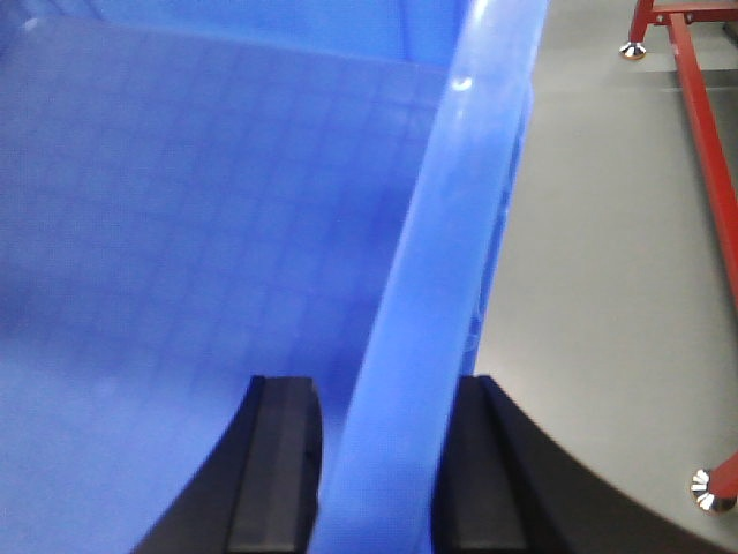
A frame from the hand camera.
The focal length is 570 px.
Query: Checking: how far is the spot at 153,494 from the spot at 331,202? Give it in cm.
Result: 15.6 cm
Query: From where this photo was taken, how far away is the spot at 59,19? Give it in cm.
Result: 36.2 cm
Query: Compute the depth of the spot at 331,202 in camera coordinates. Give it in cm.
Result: 28.5 cm
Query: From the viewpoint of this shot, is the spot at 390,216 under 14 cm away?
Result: no
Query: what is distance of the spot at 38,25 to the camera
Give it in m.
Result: 0.364 m
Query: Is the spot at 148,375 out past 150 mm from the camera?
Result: yes
